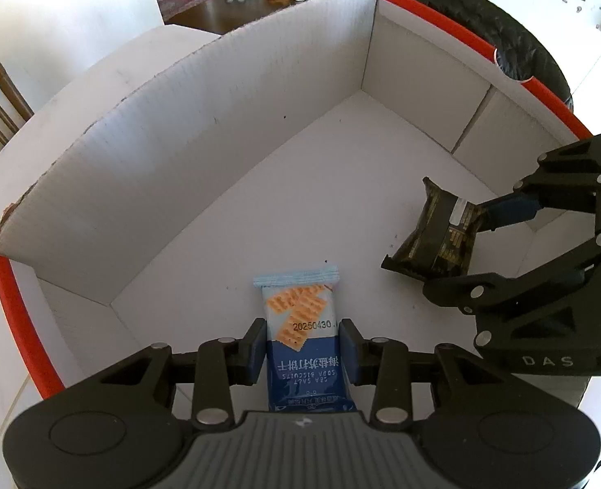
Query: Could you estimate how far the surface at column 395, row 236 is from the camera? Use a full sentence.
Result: Seen from the camera, the surface at column 395, row 236 lies at a depth of 7.9 in.
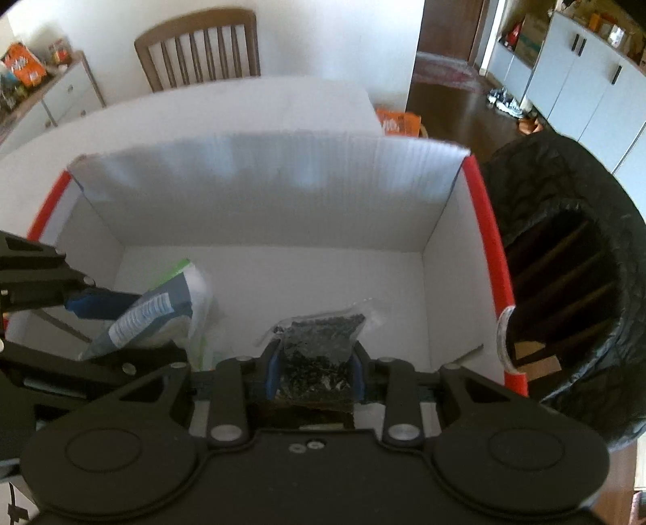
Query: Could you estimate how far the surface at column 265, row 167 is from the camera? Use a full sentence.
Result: Seen from the camera, the surface at column 265, row 167 lies at a depth of 6.7 in.
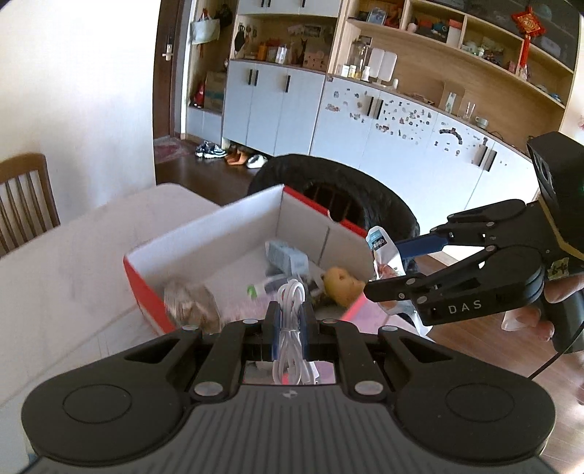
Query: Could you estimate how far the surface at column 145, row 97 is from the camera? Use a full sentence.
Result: Seen from the camera, the surface at column 145, row 97 lies at a depth of 38.7 in.
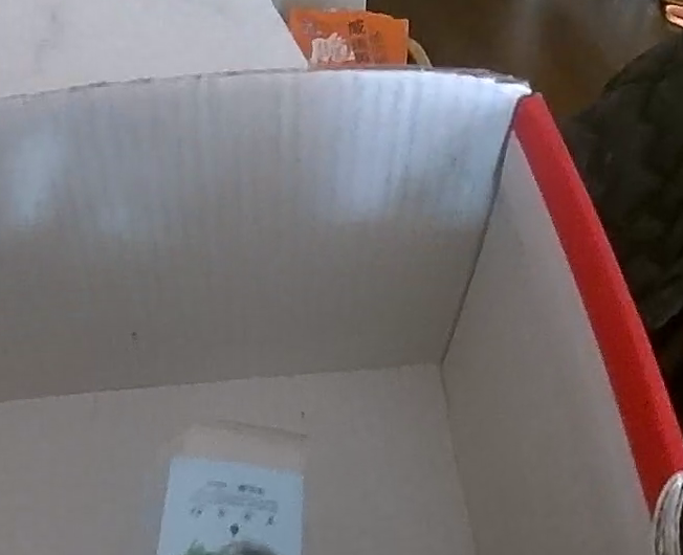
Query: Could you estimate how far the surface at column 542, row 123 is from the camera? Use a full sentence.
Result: Seen from the camera, the surface at column 542, row 123 lies at a depth of 6.4 in.
